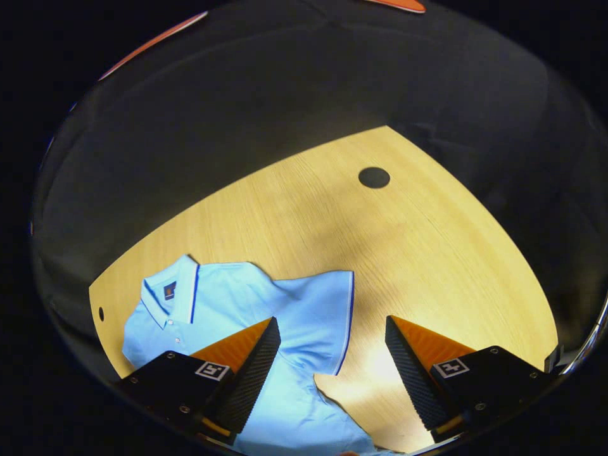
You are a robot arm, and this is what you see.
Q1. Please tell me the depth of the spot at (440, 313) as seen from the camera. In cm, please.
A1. Close to 19.1 centimeters.

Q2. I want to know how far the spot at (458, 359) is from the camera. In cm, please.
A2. Maybe 5.3 centimeters.

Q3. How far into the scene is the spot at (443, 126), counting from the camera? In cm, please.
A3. 35.7 centimeters.

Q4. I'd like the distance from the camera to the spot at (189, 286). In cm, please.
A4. 28.8 centimeters, roughly.

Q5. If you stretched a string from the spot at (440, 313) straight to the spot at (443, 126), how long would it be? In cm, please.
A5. Straight line: 48.1 centimeters.

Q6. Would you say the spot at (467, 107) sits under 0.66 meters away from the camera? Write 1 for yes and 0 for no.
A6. 1

